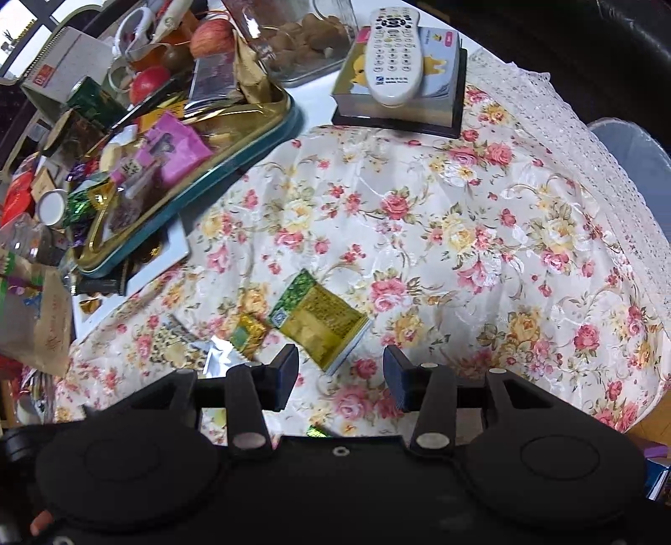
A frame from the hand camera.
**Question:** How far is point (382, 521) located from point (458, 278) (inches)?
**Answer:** The distance is about 8.2 inches.

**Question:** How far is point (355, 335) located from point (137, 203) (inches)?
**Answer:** The distance is about 8.8 inches.

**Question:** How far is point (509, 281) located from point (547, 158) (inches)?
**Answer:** The distance is about 4.9 inches.

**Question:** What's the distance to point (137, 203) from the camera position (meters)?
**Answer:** 0.232 meters from the camera.

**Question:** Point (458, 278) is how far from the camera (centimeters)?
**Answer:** It's about 22.7 centimeters away.

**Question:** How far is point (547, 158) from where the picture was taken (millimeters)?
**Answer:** It's roughly 225 millimeters from the lens.

